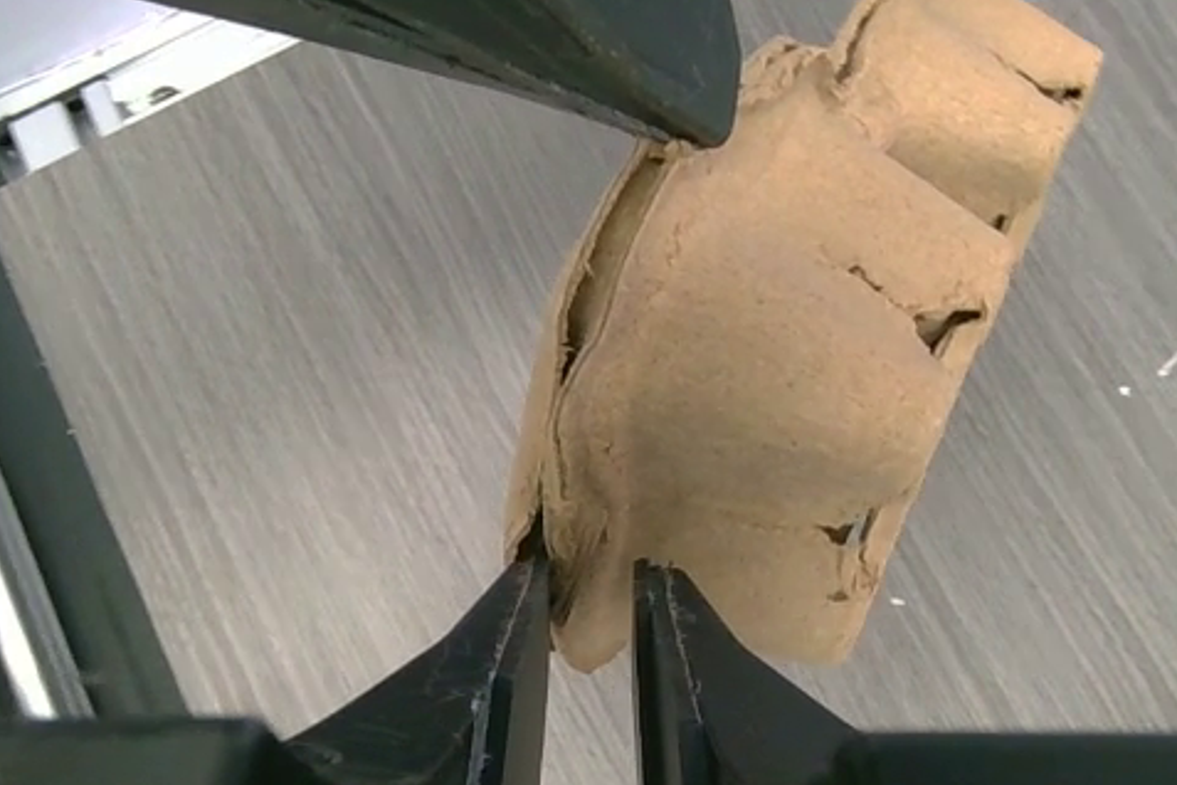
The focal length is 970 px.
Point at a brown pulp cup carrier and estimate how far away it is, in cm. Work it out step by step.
Position in the image: (776, 304)
Endpoints: (597, 213), (965, 371)
Size in the image = √((965 − 597)² + (371 − 213)²) = 400 px
Actual size ≈ 6.6 cm
Depth = focal length × actual size ÷ size in the image = 970 × 6.6 ÷ 400 = 16.0 cm
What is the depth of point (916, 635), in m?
0.302
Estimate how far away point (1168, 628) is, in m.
0.299
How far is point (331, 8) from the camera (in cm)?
8.8
